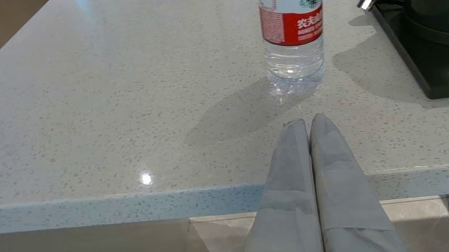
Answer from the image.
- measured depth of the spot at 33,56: 54.9 centimeters.
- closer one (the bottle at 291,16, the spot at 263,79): The bottle at 291,16.
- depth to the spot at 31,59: 54.3 centimeters.
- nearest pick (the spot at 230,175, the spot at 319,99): The spot at 230,175.
